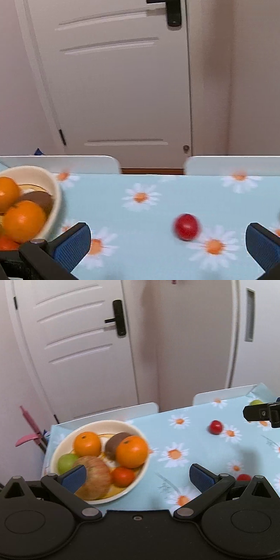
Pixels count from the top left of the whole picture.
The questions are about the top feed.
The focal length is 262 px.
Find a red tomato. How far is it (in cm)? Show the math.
Position in the image: (186, 226)
Opposite edges: (187, 213), (187, 241)
Apparent size = 241 - 213 = 28 px
True size: about 3.4 cm
Depth = focal length * true size / apparent size = 262 * 3.4 / 28 = 31.8 cm
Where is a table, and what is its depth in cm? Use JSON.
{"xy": [149, 201], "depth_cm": 37.9}
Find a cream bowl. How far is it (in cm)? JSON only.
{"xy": [54, 190], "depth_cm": 36.5}
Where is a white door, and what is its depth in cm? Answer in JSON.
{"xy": [110, 54], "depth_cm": 116.3}
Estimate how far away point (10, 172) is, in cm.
40.7
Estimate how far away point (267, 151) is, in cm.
58.3
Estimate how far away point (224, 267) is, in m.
0.287
